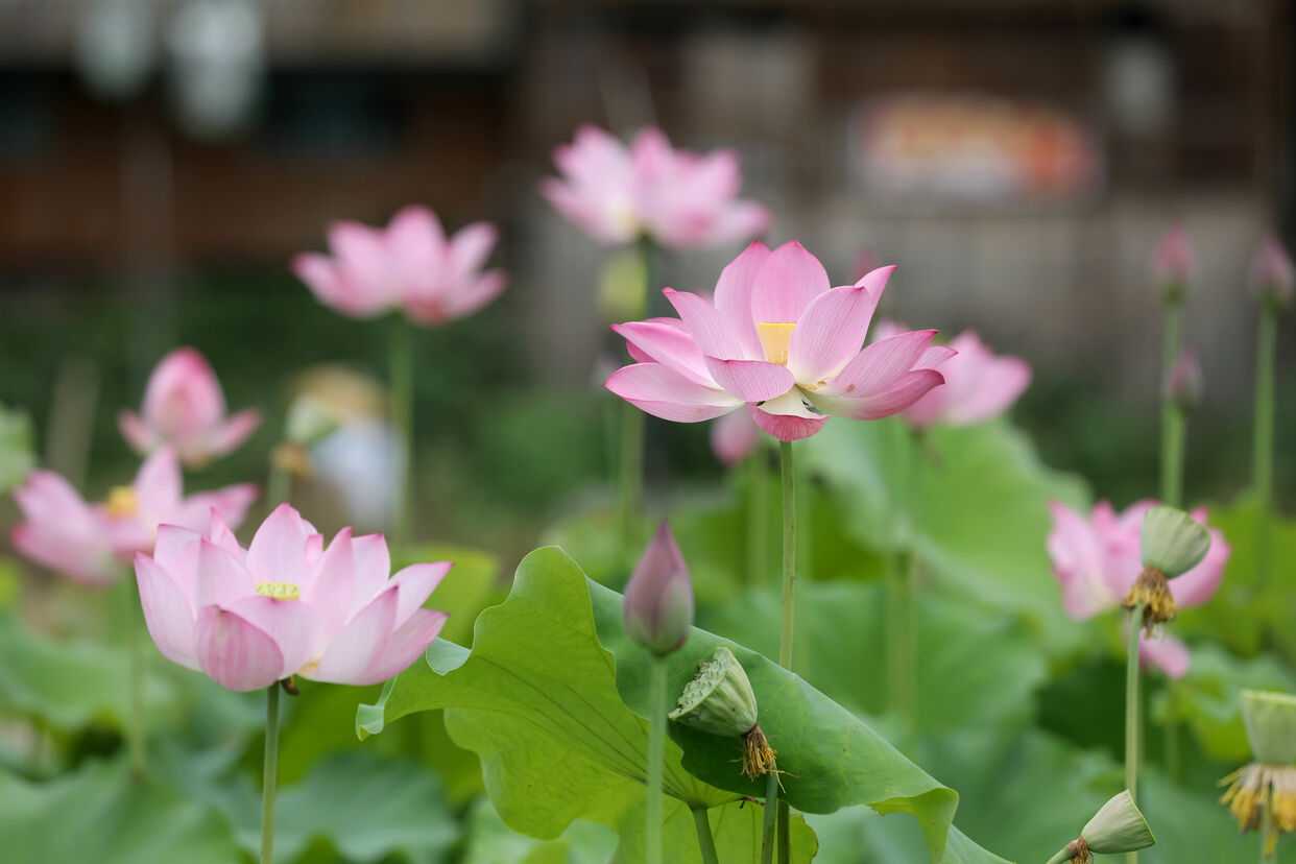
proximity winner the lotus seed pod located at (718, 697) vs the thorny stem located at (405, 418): the lotus seed pod
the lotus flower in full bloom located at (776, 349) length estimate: 19.5 cm
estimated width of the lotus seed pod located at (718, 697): 4.7 cm
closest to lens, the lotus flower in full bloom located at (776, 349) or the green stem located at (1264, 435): the lotus flower in full bloom
